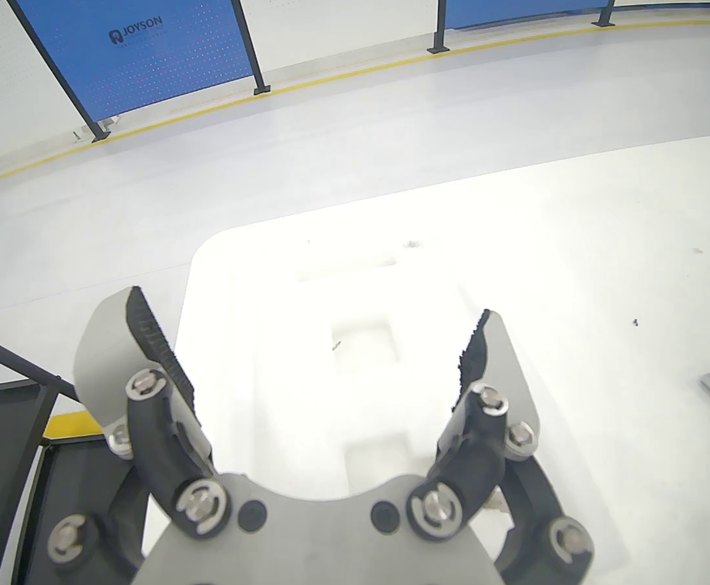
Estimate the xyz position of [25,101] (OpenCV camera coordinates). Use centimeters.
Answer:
(-252.3, -148.9, 198.4)

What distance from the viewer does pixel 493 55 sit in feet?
7.865

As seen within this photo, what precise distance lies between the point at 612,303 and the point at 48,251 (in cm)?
229.3

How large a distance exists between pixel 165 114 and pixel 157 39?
54.3cm

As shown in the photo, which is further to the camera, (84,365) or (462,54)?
(462,54)

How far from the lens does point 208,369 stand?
25.0 centimetres

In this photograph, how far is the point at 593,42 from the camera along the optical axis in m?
2.440

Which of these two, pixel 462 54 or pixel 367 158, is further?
pixel 462 54

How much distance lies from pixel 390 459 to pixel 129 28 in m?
2.951

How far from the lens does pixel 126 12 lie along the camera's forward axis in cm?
178.4

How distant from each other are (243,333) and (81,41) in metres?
2.949

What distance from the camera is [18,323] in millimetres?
1230

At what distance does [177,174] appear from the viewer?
5.905ft

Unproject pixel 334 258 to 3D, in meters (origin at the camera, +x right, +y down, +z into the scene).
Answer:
(-0.019, -0.032, 0.293)

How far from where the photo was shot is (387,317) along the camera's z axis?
25.1 cm

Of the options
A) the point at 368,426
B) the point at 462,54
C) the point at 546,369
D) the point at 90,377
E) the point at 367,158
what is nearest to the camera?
the point at 90,377

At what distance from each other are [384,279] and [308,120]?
2093 mm

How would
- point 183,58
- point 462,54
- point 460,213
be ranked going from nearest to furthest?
point 460,213 → point 183,58 → point 462,54

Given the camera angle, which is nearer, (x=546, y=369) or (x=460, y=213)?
(x=546, y=369)

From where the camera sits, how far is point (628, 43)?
2.402 meters

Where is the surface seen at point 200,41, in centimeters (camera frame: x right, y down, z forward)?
(-107.6, -177.5, 204.1)

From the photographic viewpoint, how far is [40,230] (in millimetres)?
1644

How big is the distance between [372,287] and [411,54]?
9.800 feet
